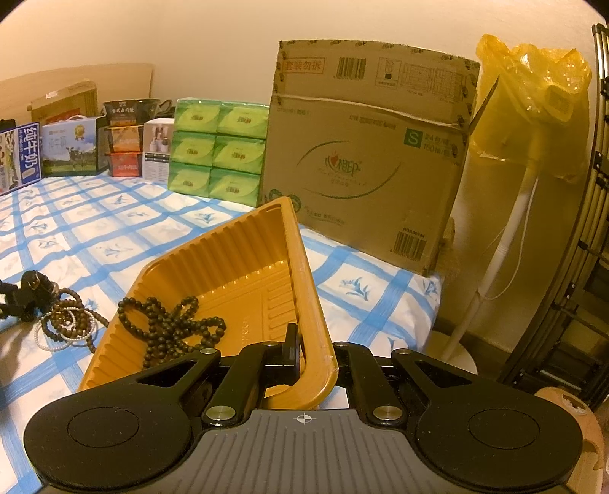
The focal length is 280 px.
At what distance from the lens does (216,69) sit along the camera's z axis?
4.025 feet

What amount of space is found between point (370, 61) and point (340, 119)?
127 millimetres

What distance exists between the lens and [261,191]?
25.52 inches

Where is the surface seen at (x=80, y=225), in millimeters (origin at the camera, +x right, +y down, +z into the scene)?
(-477, -78, 466)

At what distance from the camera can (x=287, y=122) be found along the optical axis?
0.538 meters

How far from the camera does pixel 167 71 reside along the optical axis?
1.405 meters

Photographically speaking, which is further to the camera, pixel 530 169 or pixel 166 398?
pixel 530 169

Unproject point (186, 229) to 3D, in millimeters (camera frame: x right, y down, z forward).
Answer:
(-229, -63, 520)

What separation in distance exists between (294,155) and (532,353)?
34.68 inches

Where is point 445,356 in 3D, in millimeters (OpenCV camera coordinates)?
(503, 337, 884)

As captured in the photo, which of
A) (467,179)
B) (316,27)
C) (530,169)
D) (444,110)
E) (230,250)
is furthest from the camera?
(316,27)

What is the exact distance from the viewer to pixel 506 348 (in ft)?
3.028

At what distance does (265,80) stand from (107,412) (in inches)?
55.12

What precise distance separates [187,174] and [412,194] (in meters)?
0.546

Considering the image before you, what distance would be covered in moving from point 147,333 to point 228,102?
570 mm

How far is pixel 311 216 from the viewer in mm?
589

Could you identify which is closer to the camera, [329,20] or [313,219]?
[313,219]

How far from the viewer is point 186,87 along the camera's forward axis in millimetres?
1377

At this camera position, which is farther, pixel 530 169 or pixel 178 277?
pixel 530 169

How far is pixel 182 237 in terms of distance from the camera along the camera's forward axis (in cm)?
49.2

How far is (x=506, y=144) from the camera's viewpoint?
55.1 centimetres

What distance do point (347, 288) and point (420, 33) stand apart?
95.8cm

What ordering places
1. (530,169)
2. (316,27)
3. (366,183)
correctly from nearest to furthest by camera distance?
1. (366,183)
2. (530,169)
3. (316,27)
